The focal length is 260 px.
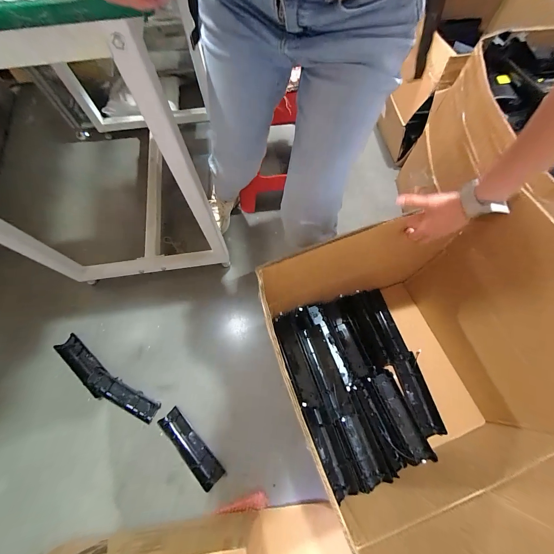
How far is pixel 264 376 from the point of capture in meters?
0.945

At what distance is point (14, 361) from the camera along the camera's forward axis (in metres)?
1.148

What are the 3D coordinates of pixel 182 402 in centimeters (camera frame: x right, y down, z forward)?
(-31.0, 41.3, 86.3)

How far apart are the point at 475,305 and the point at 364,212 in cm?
69.0

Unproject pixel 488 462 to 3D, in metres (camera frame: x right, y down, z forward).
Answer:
(0.797, 0.698, 0.992)

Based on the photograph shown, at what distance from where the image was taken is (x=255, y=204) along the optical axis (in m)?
1.107

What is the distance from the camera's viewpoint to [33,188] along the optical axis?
1358 mm

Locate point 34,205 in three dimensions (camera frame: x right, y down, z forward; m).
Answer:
(-1.234, -0.362, 1.339)

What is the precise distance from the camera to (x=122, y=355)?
915 mm

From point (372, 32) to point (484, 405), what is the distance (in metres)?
0.984

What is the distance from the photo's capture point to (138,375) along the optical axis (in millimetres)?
892

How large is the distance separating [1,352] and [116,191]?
0.867 metres

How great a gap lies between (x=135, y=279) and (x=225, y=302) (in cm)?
34.9

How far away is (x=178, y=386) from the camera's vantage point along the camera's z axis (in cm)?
88.9

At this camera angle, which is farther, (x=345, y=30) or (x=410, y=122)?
(x=410, y=122)

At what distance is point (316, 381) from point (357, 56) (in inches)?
28.20

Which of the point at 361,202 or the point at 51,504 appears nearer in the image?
the point at 51,504

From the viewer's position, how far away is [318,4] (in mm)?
330

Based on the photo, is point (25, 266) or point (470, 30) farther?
point (25, 266)

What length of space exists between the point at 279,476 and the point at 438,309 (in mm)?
702

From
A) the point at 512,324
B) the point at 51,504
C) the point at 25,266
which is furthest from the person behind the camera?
the point at 25,266

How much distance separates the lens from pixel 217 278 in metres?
1.025

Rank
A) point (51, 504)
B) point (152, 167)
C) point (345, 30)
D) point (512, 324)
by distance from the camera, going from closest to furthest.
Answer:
point (345, 30)
point (512, 324)
point (51, 504)
point (152, 167)
